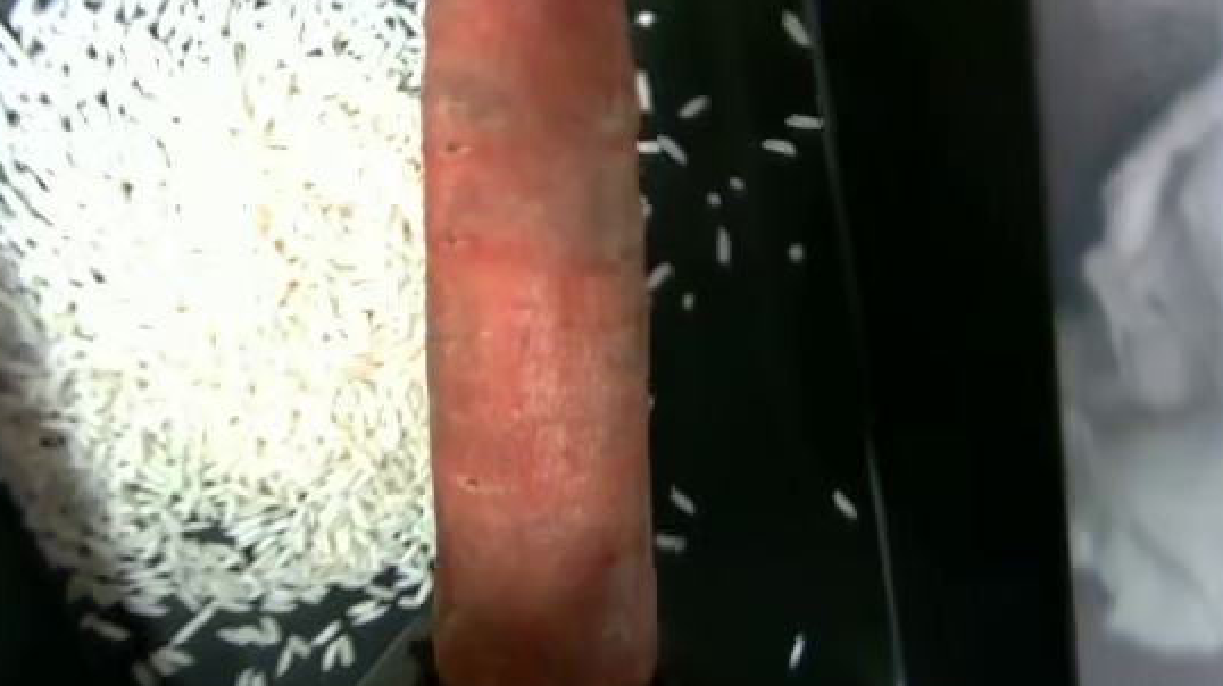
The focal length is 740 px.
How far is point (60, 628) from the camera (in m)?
0.141
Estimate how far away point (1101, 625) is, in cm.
16.6
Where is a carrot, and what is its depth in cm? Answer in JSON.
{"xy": [533, 119], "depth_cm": 7.0}
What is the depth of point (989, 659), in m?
0.151
